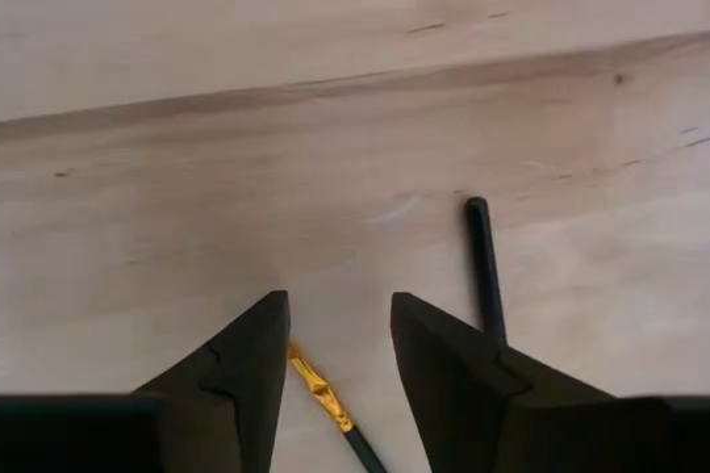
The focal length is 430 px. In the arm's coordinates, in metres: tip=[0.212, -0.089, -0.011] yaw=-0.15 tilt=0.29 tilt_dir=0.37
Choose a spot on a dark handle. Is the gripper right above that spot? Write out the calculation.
Dark handle: at (483, 268)
Spot straight below the gripper: (340, 313)
Gap right in the picture ~ 0.040 m
Gap up in the picture ~ 0.010 m
Picture right, in the arm's axes = (cos(yaw), sin(yaw)) = (cos(-0.15), sin(-0.15)) = (0.989, -0.149)
Picture up, in the arm's axes = (-sin(yaw), cos(yaw)) = (0.149, 0.989)
Move = gap right * picture right + gap up * picture up = 0.040 * (0.989, -0.149) + 0.010 * (0.149, 0.989) = (0.041, 0.004) m
Goal = tip + move = (0.212, -0.089) + (0.041, 0.004) = (0.253, -0.085) m
Distance to move = sqrt(0.041**2 + 0.004**2) = 0.041 m
Lined up (within 0.02 m)? 0.041 >= 0.02, so no
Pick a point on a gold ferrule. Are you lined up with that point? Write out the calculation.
Gold ferrule: at (318, 392)
Spot straight below the gripper: (340, 313)
Gap right in the picture ~ -0.005 m
Gap up in the picture ~ -0.022 m
Picture right, in the arm's axes = (cos(yaw), sin(yaw)) = (cos(-0.15), sin(-0.15)) = (0.989, -0.149)
Picture up, in the arm's axes = (-sin(yaw), cos(yaw)) = (0.149, 0.989)
Move = gap right * picture right + gap up * picture up = -0.005 * (0.989, -0.149) + (-0.022) * (0.149, 0.989) = (-0.008, -0.021) m
Goal = tip + move = (0.212, -0.089) + (-0.008, -0.021) = (0.204, -0.110) m
Distance to move = sqrt((-0.008)**2 + (-0.021)**2) = 0.022 m
Lined up (within 0.02 m)? 0.022 >= 0.02, so no
